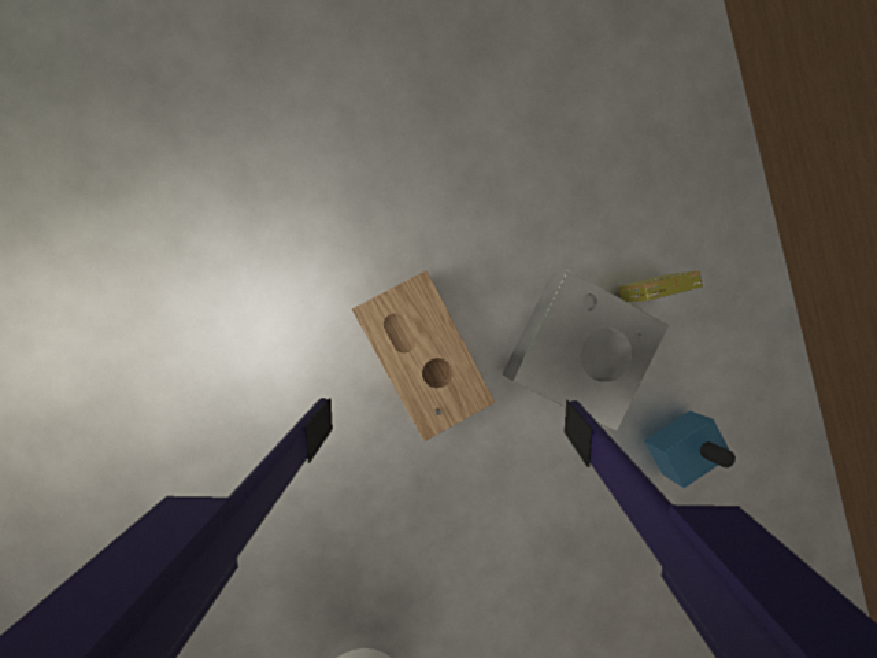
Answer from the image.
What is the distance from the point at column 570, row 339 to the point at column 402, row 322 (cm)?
16.1

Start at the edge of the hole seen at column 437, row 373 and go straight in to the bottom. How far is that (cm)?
2.1

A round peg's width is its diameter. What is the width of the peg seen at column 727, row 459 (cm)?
1.8

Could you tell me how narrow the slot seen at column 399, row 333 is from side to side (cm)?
1.8

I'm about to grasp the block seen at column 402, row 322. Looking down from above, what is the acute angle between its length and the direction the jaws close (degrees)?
62

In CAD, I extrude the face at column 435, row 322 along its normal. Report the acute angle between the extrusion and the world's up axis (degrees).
0

